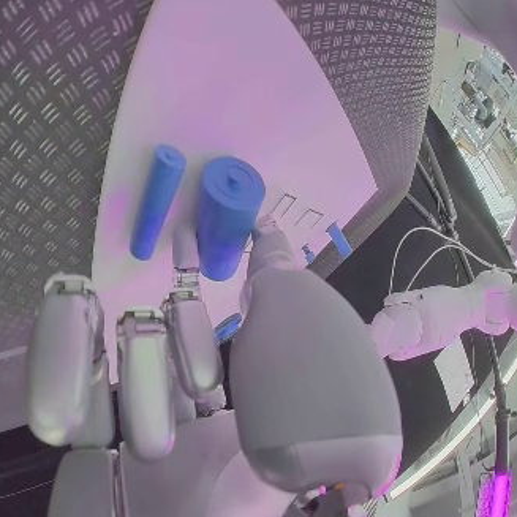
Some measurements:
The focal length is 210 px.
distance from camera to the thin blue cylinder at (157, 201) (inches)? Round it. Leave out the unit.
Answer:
3
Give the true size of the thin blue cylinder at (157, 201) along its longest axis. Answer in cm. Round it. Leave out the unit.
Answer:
5
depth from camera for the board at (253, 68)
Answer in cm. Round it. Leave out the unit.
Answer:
8
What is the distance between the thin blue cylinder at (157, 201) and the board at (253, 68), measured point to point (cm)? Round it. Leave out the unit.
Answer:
7
